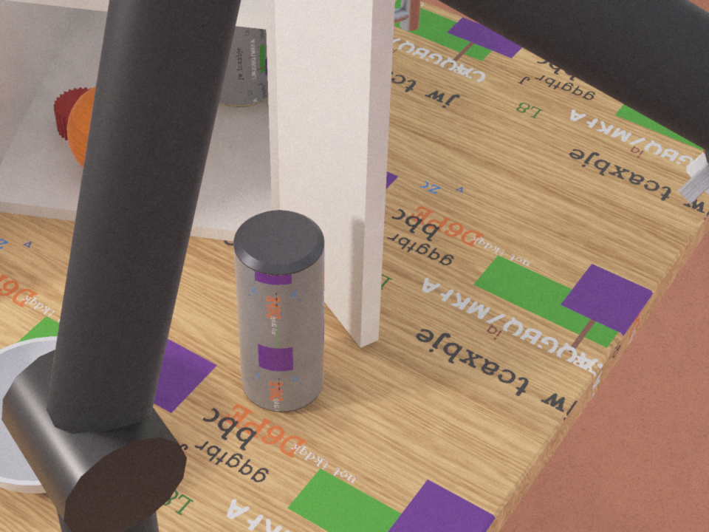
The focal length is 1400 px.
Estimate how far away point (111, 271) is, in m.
0.565
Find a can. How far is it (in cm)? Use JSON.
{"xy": [281, 309], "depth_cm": 81.5}
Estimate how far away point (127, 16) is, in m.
0.502
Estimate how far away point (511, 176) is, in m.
1.050
